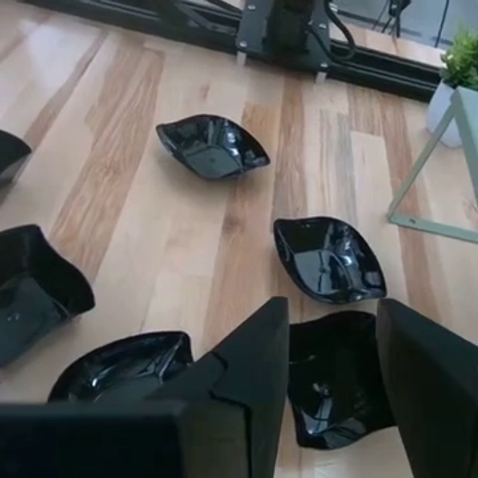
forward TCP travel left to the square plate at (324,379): 15.9cm
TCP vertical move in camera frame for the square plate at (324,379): Down
